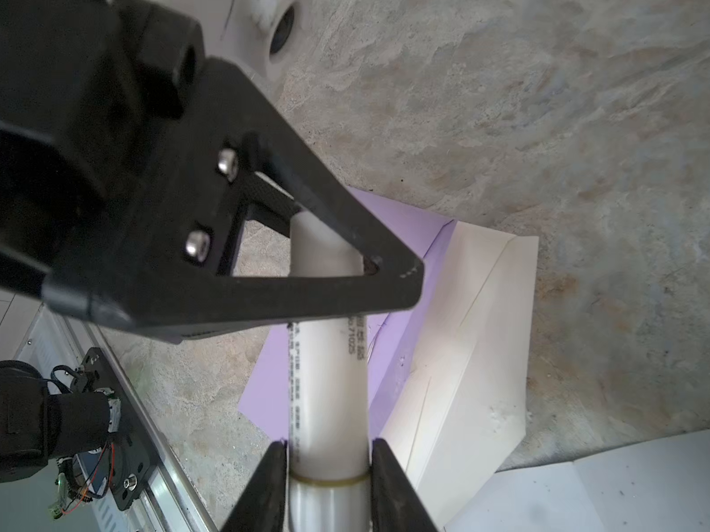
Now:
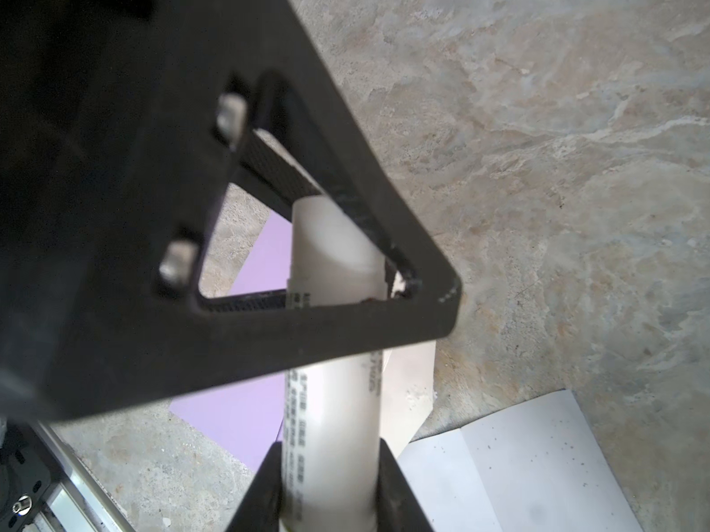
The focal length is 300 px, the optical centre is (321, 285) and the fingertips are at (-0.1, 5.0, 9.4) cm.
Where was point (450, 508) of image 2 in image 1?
out of view
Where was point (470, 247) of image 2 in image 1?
[581, 218]
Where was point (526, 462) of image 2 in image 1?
[693, 523]
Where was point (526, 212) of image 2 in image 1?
[676, 157]
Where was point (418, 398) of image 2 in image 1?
[505, 418]
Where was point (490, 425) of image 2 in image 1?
[623, 462]
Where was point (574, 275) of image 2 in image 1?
out of view
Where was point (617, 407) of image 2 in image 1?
out of view
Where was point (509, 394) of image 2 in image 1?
[655, 421]
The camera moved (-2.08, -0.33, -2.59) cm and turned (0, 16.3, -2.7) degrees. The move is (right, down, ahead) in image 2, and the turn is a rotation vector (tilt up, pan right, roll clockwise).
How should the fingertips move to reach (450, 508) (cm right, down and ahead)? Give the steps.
Same point in image 1: out of view, so can't triangulate
Estimated depth ~ 22.6 cm
Right of the camera ~ 9.8 cm
Down from the camera ~ 15.6 cm
From the fingertips = (right, down, depth) - fingertips = (9.8, 15.6, 22.6) - (-0.1, 5.0, 9.4) = (9.9, 10.6, 13.2) cm
Between the fingers? no
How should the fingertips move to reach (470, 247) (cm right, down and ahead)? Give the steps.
Same point in image 1: (581, 218)
Lens distortion: small
Without the rotation = (581, 218) rotated by (0, -16.3, 2.7) degrees = (461, 238)
Parallax in x = 461 - 470 = -9 px, too small to triangulate
Estimated depth ~ 26.4 cm
Right of the camera ~ 13.2 cm
Down from the camera ~ -3.2 cm
From the fingertips = (right, down, depth) - fingertips = (13.2, -3.2, 26.4) - (-0.1, 5.0, 9.4) = (13.3, -8.2, 17.0) cm
Between the fingers? no
